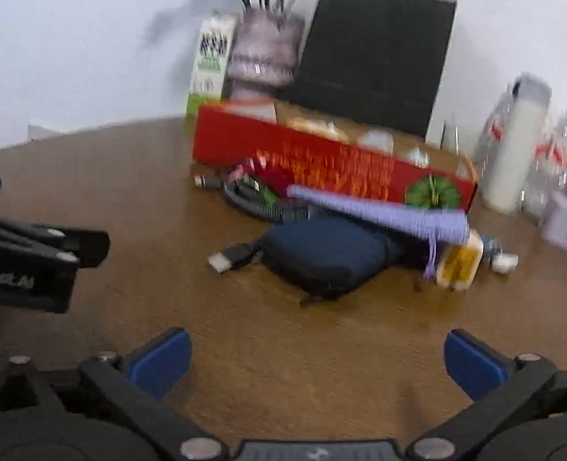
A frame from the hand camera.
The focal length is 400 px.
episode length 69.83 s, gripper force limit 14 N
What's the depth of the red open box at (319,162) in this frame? about 41.2 centimeters
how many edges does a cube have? 12 edges
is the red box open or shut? open
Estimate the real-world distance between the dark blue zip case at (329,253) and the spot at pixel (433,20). about 52.2 centimeters
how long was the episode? The episode was 69.83 s long.
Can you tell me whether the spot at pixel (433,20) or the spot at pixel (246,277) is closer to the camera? the spot at pixel (246,277)
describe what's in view A brown table holds a red box, a dark blue case, a lilac knitted item, cables and some bottles, with parts of a gripper in the foreground.
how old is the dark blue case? Can't tell the case's age from a photo.
